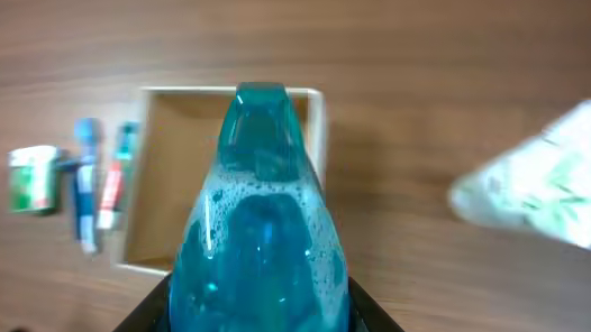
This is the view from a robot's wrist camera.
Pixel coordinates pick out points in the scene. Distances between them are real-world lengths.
The estimated distance from the spot at column 564, row 284 to the spot at column 548, row 254 is 0.03 m.
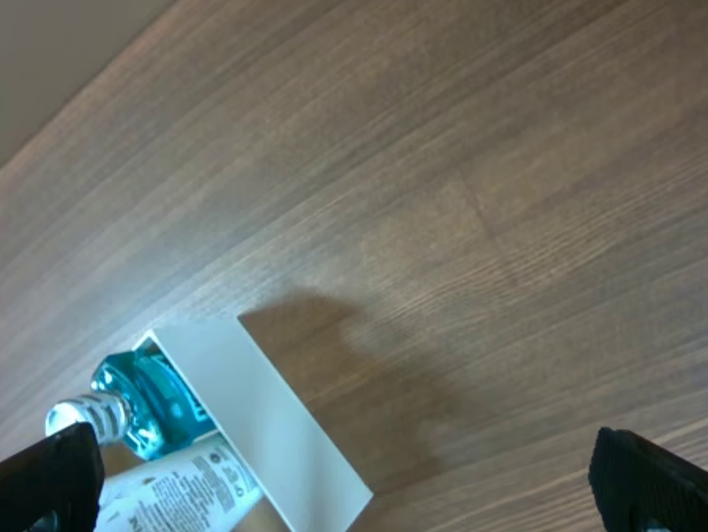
The estimated distance from the spot at column 686, row 406 to the spot at column 404, row 52 is 0.32 m.
